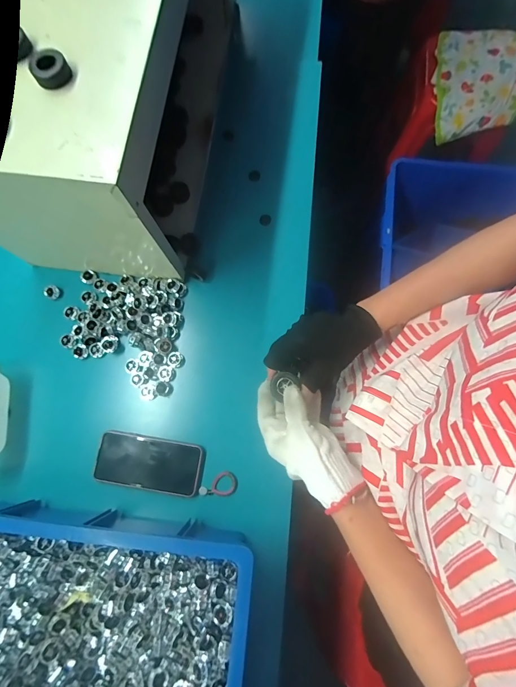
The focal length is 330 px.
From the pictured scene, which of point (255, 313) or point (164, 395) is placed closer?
point (164, 395)

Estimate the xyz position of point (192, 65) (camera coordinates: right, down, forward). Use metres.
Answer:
(-0.135, -0.571, 0.673)

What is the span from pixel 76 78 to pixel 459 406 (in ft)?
1.66

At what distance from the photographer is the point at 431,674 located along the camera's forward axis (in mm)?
269

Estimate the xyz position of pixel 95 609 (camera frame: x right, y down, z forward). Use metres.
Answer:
(-0.222, 0.364, 0.449)

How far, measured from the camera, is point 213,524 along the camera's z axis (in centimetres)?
51.3

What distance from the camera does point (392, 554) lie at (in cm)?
30.8

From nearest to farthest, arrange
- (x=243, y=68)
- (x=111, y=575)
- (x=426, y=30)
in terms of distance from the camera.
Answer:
(x=111, y=575), (x=243, y=68), (x=426, y=30)

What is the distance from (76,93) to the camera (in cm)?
36.1

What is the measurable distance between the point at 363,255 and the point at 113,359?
0.91 m

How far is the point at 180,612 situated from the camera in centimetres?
40.9

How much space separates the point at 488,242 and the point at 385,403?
20.9 centimetres

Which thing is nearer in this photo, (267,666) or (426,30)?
(267,666)

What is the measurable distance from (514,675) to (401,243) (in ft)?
3.29

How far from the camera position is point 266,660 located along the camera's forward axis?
18.98 inches

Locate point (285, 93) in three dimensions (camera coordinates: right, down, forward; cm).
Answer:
(5.9, -52.6, 69.1)

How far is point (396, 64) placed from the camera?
1.15 m

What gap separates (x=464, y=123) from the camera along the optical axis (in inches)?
39.39

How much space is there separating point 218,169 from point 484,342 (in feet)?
1.91

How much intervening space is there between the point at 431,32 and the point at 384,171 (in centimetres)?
45.8

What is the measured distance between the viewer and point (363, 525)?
324 millimetres

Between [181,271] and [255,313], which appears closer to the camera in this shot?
[181,271]

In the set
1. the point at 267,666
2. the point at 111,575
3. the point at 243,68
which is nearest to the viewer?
the point at 111,575
